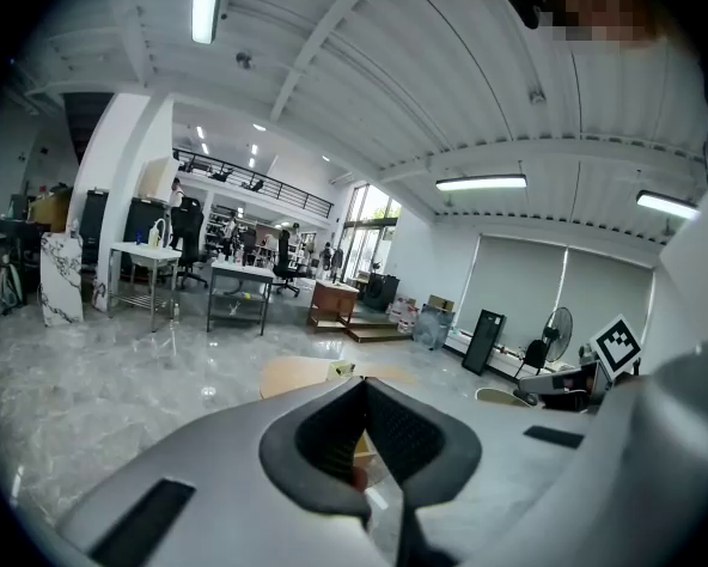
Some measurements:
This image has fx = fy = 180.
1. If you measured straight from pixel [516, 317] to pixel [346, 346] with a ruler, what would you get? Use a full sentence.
The actual distance between pixel [516, 317] and pixel [346, 346] is close to 3.18 m.
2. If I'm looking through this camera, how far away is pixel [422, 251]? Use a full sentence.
The image puts pixel [422, 251] at a depth of 4.35 m.
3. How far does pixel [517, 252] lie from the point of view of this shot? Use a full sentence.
The camera is separated from pixel [517, 252] by 2.78 m.
